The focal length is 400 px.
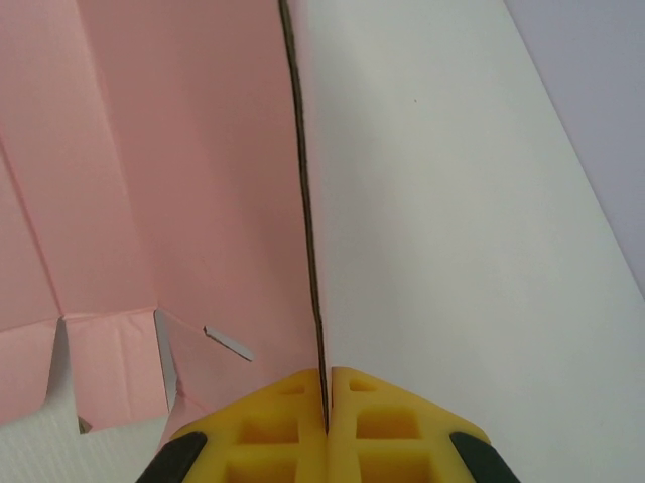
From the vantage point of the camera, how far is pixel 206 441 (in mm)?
62

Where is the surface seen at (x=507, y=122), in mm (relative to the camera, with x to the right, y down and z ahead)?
(183, -120, 393)

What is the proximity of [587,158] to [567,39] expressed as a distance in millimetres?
130

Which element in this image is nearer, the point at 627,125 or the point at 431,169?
the point at 431,169

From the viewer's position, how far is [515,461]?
11.57 inches

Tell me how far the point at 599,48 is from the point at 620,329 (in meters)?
0.291

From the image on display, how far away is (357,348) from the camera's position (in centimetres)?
25.1

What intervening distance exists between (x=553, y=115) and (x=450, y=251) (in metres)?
0.257

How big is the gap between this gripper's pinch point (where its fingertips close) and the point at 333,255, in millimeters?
167

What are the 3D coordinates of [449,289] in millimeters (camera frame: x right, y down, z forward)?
(96, 37, 301)

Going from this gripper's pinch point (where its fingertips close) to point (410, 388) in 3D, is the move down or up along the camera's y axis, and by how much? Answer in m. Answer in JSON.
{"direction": "down", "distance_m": 0.064}

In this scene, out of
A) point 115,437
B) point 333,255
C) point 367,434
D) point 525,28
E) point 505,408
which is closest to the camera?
point 367,434

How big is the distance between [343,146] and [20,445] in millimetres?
239

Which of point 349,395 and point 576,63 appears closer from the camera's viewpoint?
point 349,395

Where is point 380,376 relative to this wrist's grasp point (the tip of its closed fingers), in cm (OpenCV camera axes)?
(3.5, 5.2, 16.1)

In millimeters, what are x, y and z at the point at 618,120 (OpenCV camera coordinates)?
(306, -126, 406)

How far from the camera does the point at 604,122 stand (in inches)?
16.38

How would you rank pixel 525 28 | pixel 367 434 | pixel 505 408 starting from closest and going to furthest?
1. pixel 367 434
2. pixel 505 408
3. pixel 525 28

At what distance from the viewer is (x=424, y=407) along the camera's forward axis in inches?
2.85

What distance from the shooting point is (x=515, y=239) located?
0.355 metres

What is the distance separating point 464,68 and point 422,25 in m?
0.057

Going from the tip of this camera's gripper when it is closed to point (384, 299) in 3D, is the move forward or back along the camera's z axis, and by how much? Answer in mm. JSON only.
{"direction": "forward", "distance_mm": 176}

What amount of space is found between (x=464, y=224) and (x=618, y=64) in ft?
0.818

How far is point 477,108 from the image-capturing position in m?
0.373

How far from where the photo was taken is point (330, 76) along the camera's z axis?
0.292 meters

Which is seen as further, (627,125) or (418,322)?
(627,125)

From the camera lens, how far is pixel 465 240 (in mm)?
322
